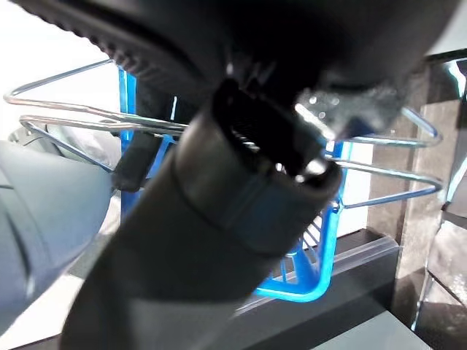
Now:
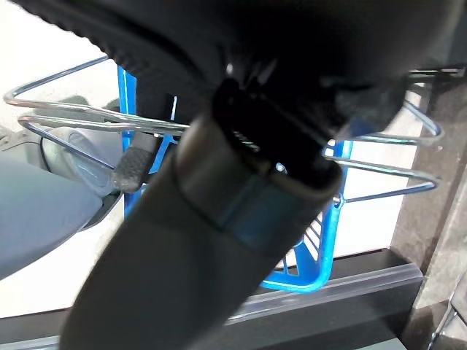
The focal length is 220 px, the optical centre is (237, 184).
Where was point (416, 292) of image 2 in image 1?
[395, 262]
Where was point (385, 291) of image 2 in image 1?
[369, 264]
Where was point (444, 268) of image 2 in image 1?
[415, 236]
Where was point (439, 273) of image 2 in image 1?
[412, 242]
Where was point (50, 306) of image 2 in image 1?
[41, 331]
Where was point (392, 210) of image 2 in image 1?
[363, 192]
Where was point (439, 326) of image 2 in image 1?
[421, 293]
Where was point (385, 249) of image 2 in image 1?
[363, 229]
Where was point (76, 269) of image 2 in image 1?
[67, 286]
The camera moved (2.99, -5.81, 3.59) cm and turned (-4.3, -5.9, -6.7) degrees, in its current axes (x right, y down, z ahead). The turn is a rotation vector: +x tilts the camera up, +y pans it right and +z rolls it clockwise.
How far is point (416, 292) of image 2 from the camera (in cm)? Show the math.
Match in image 1: (395, 262)
Lens distortion: small
With the camera's turn undone = (395, 262) rotated by (4.3, 5.9, 6.7) degrees = (417, 269)
Shift in y = 269 − 292 = -23 px
Pixels from centre = 269 − 184 = 85 px
Depth = (focal length × move down − pixels from centre × move ahead) ÷ shift = (220 × (-5.81) − 85 × 3.59) ÷ (-23) = (-1278.2 − 305.15) ÷ (-23) = -1583.35 ÷ (-23) = 68.8 cm
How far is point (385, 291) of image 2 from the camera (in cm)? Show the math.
Match in image 1: (369, 264)
Lens distortion: small
With the camera's turn undone = (369, 264) rotated by (4.3, 5.9, 6.7) degrees = (388, 267)
Shift in y = 267 − 291 = -24 px
Pixels from centre = 267 − 184 = 83 px
Depth = (focal length × move down − pixels from centre × move ahead) ÷ shift = (220 × (-5.81) − 83 × 3.59) ÷ (-24) = (-1278.2 − 297.97) ÷ (-24) = -1576.17 ÷ (-24) = 65.7 cm
